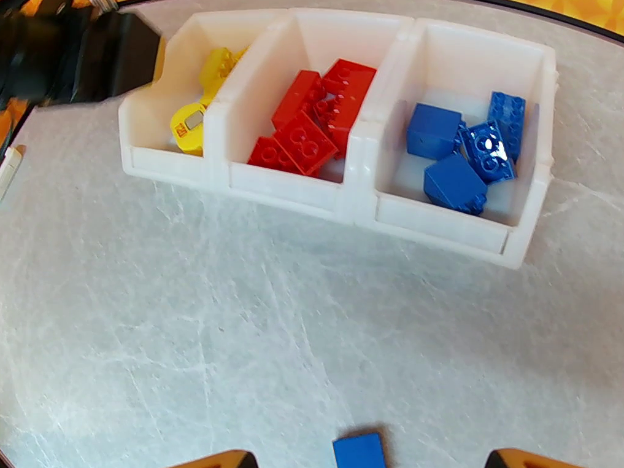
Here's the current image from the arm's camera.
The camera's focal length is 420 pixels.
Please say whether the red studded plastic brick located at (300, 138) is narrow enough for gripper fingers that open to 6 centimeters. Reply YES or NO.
YES
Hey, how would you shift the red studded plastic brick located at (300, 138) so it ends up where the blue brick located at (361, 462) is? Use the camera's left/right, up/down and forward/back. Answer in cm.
right 4.7, down 22.6, back 6.7
